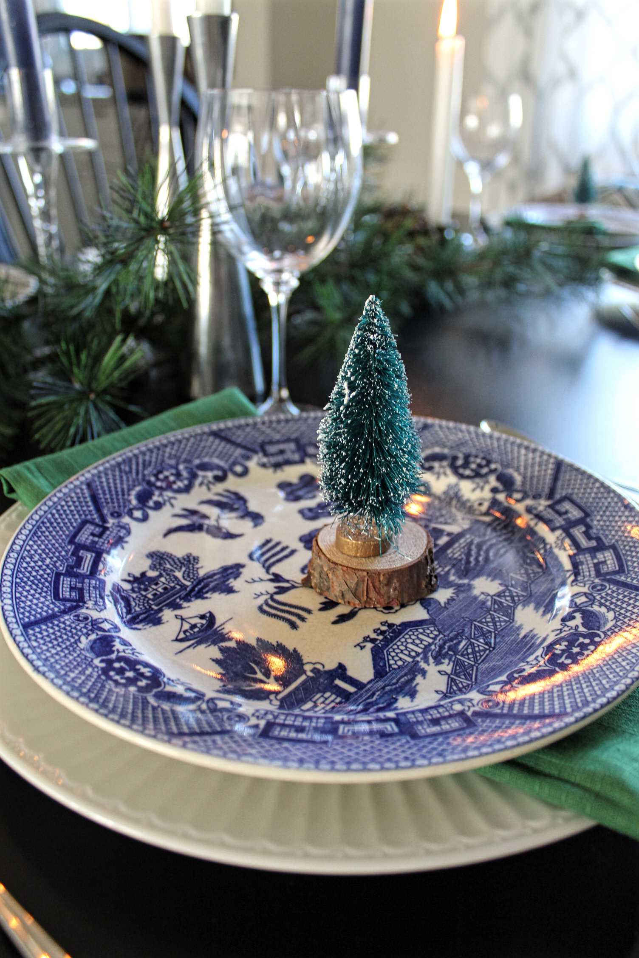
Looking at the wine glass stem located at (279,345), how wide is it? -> 0.009 m.
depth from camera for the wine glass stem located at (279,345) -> 0.732 m.
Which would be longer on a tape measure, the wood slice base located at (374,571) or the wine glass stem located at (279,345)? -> The wine glass stem.
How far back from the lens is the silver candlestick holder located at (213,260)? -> 0.727 m.
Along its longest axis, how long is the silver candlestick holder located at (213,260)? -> 0.225 m.
